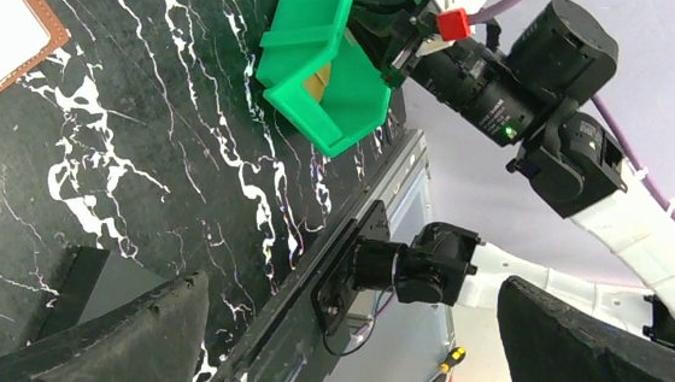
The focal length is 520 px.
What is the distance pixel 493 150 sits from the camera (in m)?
0.821

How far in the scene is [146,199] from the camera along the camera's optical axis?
36.1 centimetres

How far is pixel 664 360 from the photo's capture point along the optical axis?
8.0 cm

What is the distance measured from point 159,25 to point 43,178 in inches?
5.25

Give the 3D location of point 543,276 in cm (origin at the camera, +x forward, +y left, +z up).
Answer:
(55.4, -22.4, -9.3)

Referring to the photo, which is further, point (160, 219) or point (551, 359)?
point (160, 219)

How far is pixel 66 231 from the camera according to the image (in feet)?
1.010

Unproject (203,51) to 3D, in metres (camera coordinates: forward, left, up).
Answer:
(0.404, 0.101, 0.105)

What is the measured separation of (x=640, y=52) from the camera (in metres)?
0.645

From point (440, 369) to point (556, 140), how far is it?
28.93 inches

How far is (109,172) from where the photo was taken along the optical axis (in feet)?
1.091

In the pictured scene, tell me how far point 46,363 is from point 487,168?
0.819 m

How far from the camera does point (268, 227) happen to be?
49.0cm

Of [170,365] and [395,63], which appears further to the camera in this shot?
[395,63]

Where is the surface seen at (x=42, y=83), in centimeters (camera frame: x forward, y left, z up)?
(29.3, 16.1, 5.8)

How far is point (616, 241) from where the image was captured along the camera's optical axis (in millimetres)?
455

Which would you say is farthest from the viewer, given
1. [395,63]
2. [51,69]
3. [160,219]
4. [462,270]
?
[462,270]

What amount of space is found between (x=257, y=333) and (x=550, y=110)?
12.75 inches

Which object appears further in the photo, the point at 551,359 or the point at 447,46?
the point at 447,46

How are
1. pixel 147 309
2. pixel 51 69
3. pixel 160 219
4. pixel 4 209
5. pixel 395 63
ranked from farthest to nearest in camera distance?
1. pixel 395 63
2. pixel 160 219
3. pixel 51 69
4. pixel 4 209
5. pixel 147 309

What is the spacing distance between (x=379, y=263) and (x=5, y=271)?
0.404 meters

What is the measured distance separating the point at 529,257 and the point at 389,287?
0.400 metres

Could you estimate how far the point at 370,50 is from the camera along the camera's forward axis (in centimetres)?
47.7
